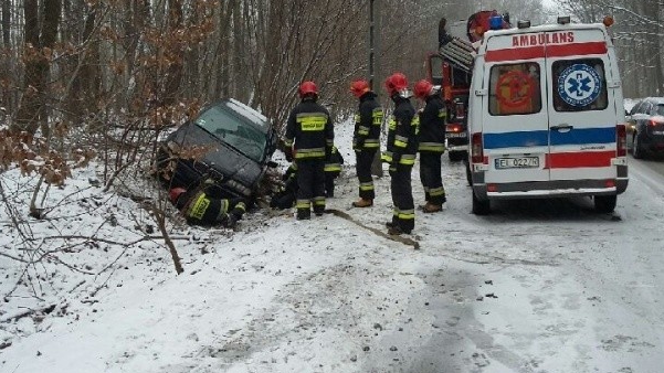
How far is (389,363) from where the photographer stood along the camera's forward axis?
5034mm

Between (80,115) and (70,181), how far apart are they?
134cm

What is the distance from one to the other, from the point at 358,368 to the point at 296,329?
2.39 ft

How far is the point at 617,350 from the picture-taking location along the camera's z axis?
5.10 m

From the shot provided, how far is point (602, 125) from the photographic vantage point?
9253 millimetres

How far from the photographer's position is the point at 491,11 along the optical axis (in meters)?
18.5

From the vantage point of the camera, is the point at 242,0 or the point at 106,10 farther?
the point at 242,0

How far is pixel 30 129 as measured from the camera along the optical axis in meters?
9.59

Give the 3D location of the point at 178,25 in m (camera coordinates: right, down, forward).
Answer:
(-1.98, -2.07, 9.60)

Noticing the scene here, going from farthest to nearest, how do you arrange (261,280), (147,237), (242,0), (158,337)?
(242,0), (147,237), (261,280), (158,337)

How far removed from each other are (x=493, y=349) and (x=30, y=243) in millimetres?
5686

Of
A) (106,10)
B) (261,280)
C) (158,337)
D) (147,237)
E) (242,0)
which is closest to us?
(158,337)

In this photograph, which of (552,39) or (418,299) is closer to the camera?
(418,299)

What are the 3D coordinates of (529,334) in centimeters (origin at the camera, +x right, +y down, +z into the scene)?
(143, 108, 543)

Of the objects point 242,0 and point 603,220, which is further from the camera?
point 242,0

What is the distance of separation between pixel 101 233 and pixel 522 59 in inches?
229

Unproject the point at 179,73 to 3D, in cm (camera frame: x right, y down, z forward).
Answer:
(-235, -175, 1151)

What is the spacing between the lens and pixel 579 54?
368 inches

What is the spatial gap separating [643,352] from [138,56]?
697 cm

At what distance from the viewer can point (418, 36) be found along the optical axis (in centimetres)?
3247

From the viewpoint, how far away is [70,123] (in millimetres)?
9640

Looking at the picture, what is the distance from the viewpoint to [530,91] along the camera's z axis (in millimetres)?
9466

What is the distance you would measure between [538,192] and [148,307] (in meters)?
5.24
